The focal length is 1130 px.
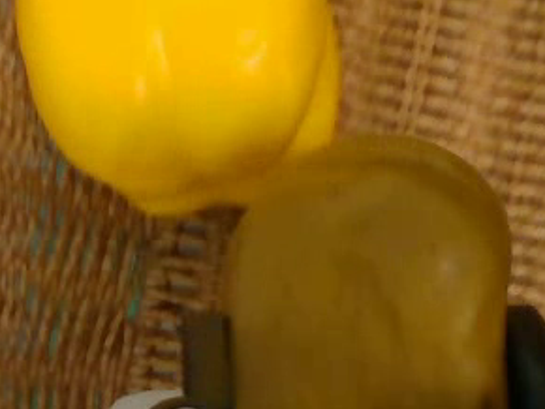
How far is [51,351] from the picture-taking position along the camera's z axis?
0.27 metres

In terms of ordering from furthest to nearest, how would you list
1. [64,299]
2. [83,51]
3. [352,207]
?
[64,299] → [83,51] → [352,207]

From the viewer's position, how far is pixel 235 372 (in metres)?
0.18

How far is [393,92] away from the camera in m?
0.29

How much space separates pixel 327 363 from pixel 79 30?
94 millimetres

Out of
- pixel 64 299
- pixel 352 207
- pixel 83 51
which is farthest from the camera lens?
pixel 64 299

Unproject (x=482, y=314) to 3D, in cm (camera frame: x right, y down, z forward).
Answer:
(3.2, 1.7, 17.8)

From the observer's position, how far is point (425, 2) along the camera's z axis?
0.29 m

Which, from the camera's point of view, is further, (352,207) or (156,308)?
(156,308)

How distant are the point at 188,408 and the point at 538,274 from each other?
14.3cm

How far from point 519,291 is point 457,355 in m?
0.10

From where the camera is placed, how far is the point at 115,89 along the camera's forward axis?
23.0cm

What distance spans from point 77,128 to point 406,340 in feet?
0.30

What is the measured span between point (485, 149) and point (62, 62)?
0.11 metres

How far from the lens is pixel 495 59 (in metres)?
0.28

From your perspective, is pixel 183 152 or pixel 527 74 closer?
pixel 183 152

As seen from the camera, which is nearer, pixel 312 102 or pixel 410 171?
pixel 410 171

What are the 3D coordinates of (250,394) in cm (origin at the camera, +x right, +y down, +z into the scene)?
(-0.3, 3.0, 17.8)

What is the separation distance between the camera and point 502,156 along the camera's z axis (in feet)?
0.92

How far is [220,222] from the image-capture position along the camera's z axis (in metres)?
0.29

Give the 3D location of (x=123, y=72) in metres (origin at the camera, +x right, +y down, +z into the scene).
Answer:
(-0.030, -0.027, 0.230)

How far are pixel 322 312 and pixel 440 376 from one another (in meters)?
0.02

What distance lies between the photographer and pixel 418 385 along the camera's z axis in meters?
0.17
